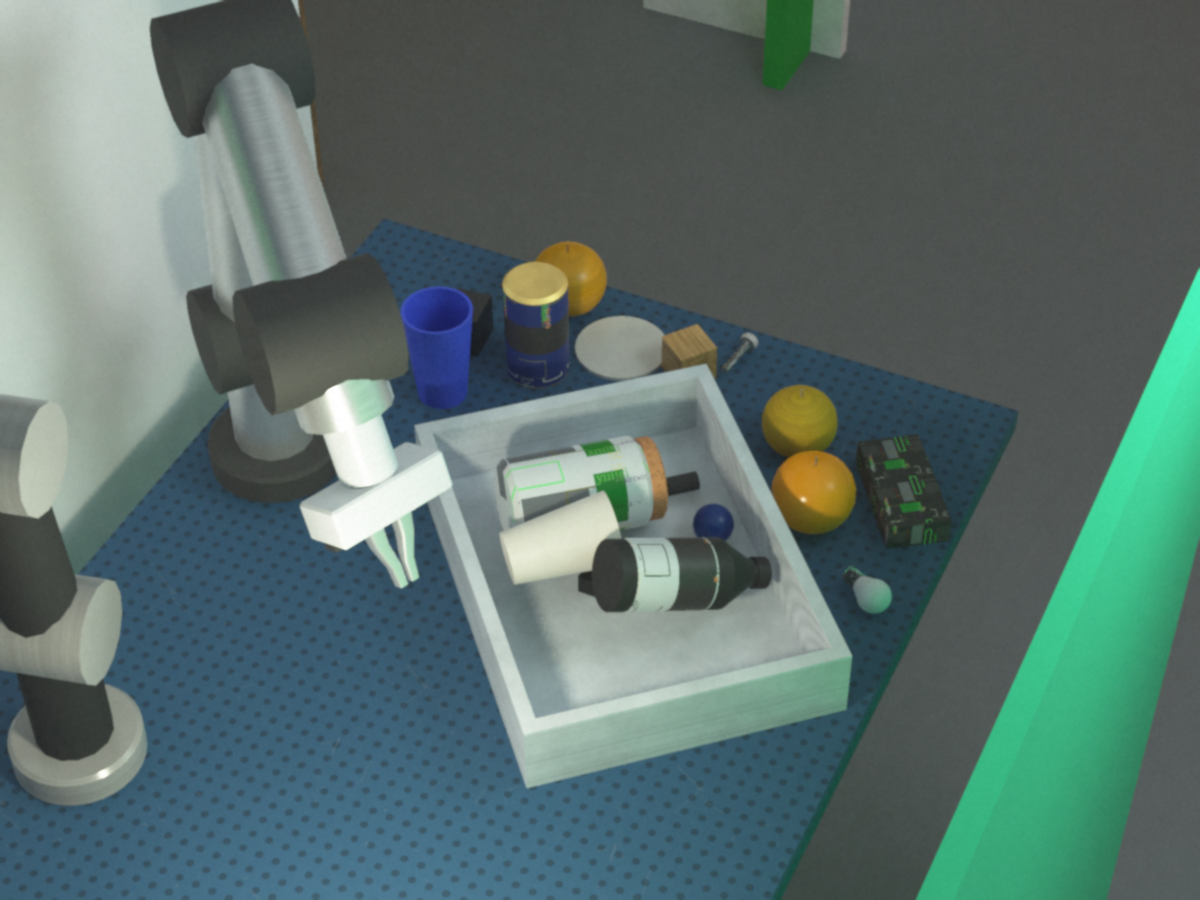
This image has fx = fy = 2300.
Operator: How far away does the ball seen at (713, 522) sit from the point where this was shot? Measure in feet. Tell me briefly.
Robot: Roughly 7.2 feet from the viewpoint.
Operator: How far away does the cap seen at (683, 483) sit from the point where this was shot? Measure in feet. Tell me briefly.
Robot: Roughly 7.4 feet from the viewpoint.
Operator: How far away does the cube seen at (688, 350) sit from the point where this was shot? Measure in feet. Tell me briefly.
Robot: Roughly 7.8 feet from the viewpoint.
Operator: How far away does the cup seen at (559, 540) sit from the point where this was shot? Measure in feet. Tell me briefly.
Robot: Roughly 6.9 feet from the viewpoint.
Operator: How far away does the surface at (333, 186) sit from the point where this was shot? Measure in feet. Tell me briefly.
Robot: Roughly 13.2 feet from the viewpoint.
Operator: How far away does the surface at (464, 681) sit from the point where this was shot? Measure in feet. Tell me briefly.
Robot: Roughly 6.9 feet from the viewpoint.
Operator: Answer this for the image: the surface at (953, 111) closer to the camera than the surface at (688, 551)? (Y/N)
Robot: N
Operator: Of the surface at (435, 308) and the surface at (37, 709), which is a longer way from the camera? Answer in a sentence.
Robot: The surface at (435, 308), it's more distant.
